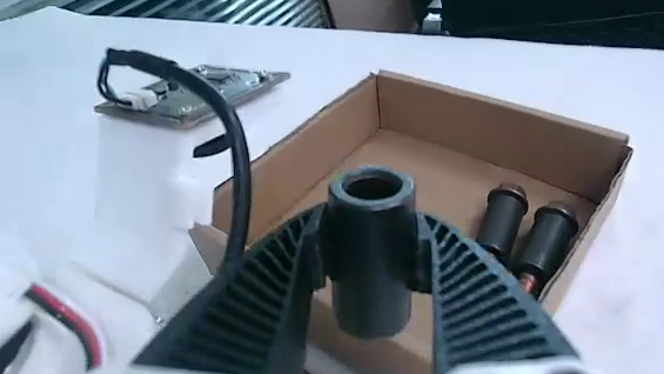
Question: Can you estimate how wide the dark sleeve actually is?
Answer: Close to 0.9 inches.

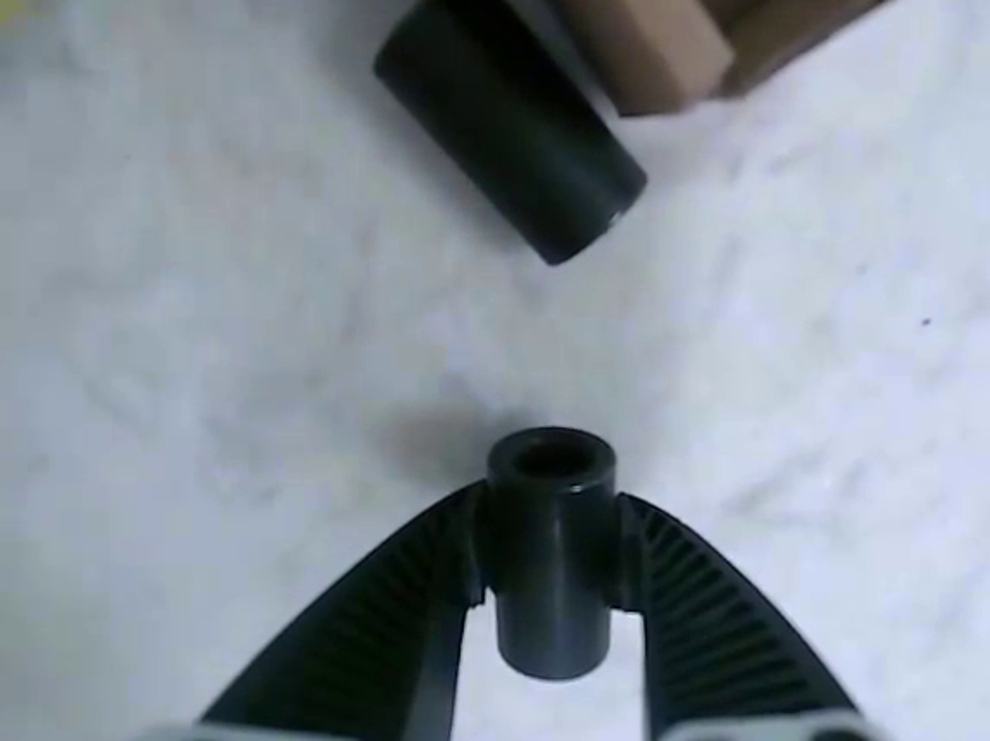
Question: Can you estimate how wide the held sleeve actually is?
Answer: Close to 0.7 inches.

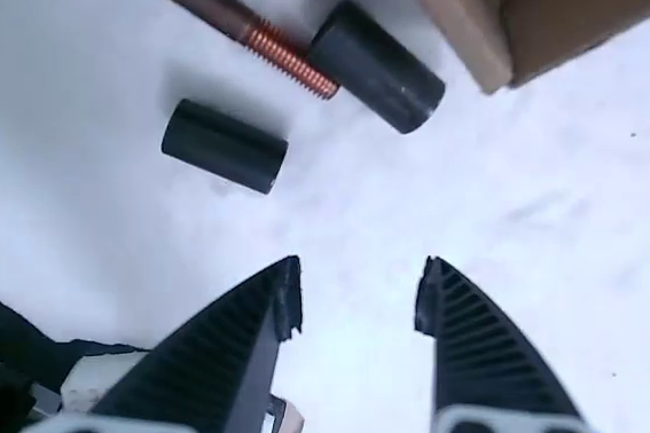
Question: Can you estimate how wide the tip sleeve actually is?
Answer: Close to 0.7 inches.

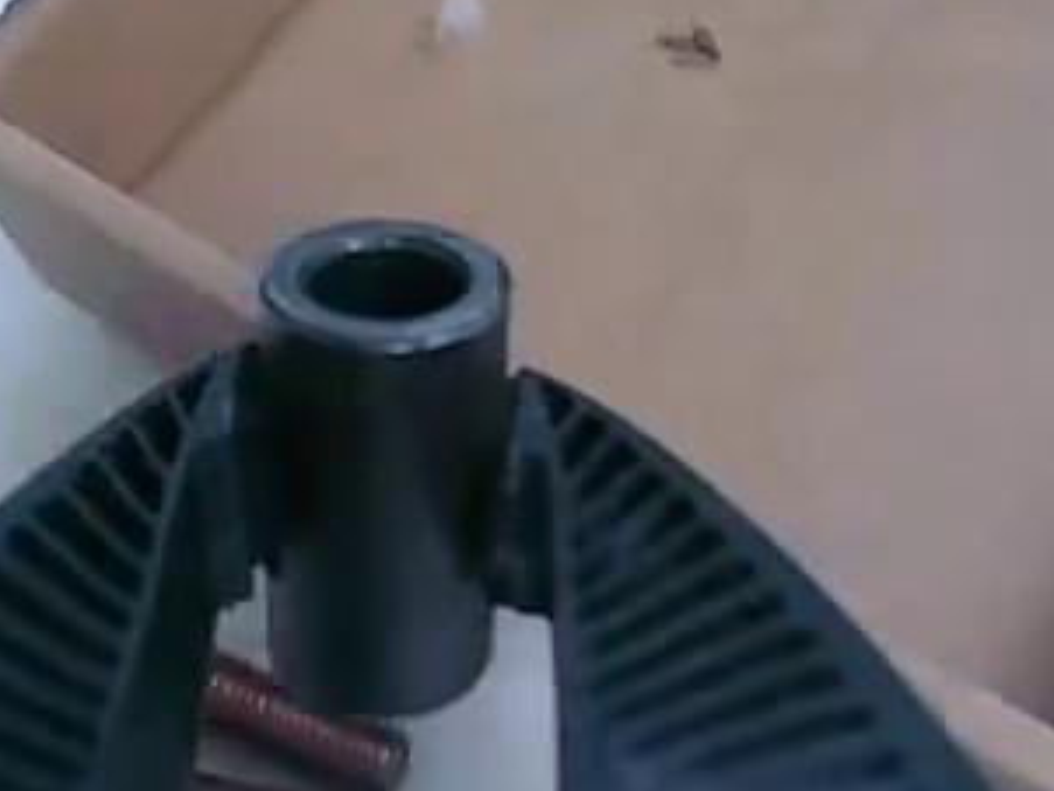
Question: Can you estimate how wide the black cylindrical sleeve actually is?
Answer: Close to 0.7 inches.

